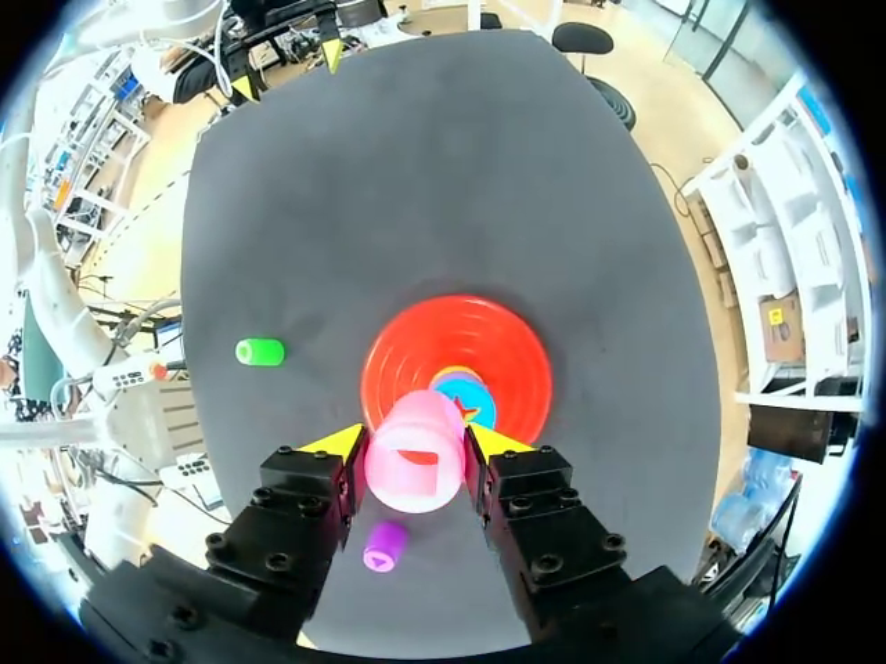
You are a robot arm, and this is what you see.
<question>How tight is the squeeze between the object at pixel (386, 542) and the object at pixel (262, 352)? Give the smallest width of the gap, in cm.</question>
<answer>20 cm.</answer>
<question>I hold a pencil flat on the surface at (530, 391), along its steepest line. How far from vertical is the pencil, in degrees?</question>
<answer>88°.</answer>
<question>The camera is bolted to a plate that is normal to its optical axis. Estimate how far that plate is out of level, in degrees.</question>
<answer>6°.</answer>
